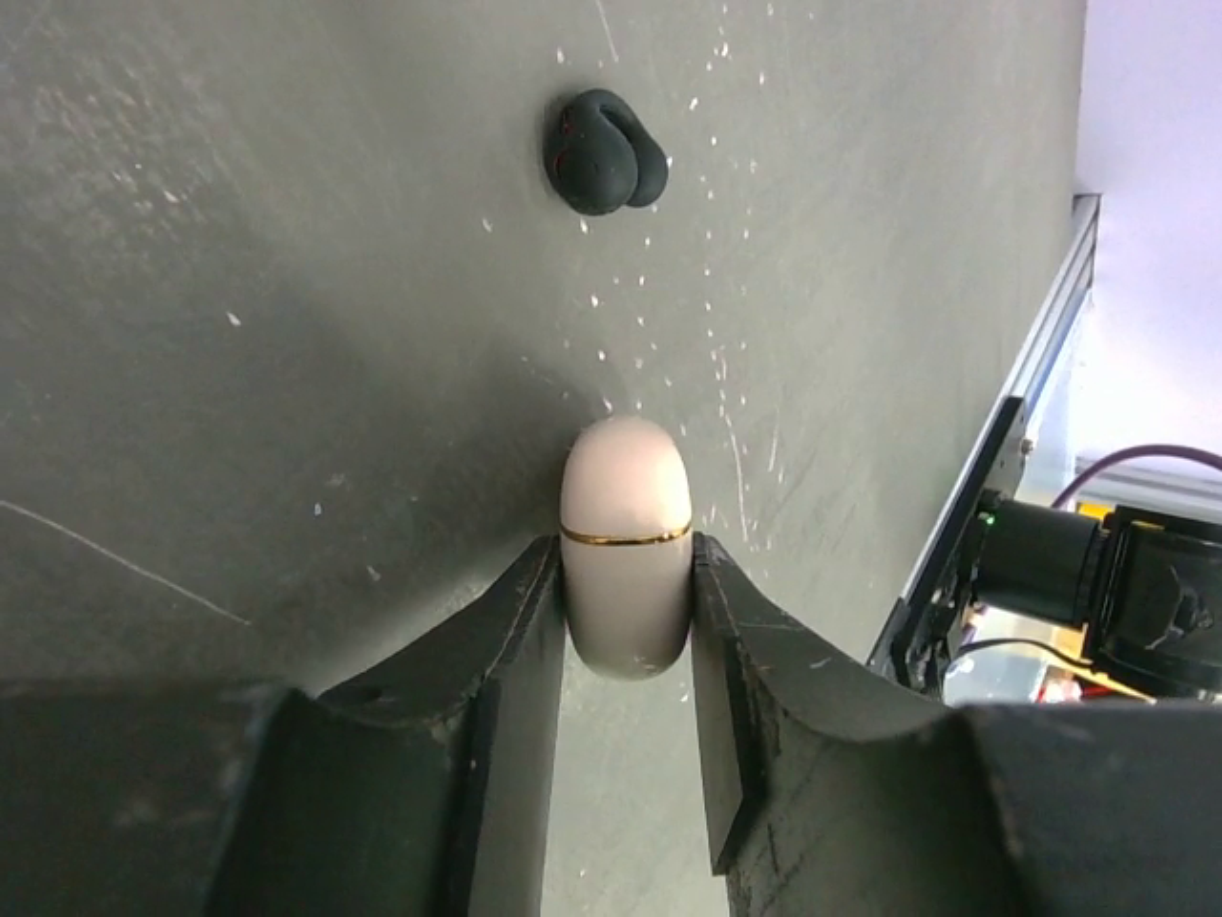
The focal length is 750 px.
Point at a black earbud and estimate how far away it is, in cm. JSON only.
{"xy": [604, 163], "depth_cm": 13.2}
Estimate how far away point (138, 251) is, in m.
0.091
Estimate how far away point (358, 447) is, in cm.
12.0
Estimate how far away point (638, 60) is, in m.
0.151
